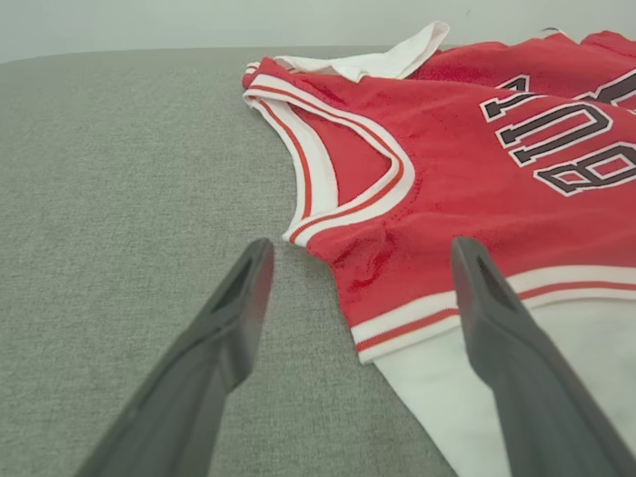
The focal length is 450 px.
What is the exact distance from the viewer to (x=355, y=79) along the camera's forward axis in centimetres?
29.6

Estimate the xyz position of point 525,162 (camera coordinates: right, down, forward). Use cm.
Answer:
(12.2, -4.5, 24.7)

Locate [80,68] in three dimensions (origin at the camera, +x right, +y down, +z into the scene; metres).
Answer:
(-0.216, -0.156, 0.415)

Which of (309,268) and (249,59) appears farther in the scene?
(249,59)

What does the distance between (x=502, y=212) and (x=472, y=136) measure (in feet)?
0.216

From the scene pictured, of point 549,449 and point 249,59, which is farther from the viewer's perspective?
point 249,59

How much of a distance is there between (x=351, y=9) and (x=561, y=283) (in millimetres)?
540

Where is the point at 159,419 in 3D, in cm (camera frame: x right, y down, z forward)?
(-2.3, 2.6, 6.5)

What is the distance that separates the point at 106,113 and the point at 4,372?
20.4 cm

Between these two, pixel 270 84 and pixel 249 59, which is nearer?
pixel 270 84

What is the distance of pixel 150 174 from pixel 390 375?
0.592ft

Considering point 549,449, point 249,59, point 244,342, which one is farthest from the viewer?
point 249,59

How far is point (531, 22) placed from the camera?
615 millimetres

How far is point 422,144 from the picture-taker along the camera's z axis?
26.3cm

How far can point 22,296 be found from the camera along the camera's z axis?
20.9 centimetres

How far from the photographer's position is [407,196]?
0.229 metres

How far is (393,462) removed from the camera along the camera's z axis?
0.505 ft

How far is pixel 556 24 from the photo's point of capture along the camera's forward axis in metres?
0.618

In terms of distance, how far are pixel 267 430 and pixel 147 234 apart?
0.391ft

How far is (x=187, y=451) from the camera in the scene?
6.6 cm

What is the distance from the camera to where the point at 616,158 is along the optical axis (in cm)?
23.6

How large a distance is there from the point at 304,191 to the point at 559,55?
0.683 ft

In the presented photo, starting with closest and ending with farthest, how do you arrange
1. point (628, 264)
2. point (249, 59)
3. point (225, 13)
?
point (628, 264) → point (249, 59) → point (225, 13)
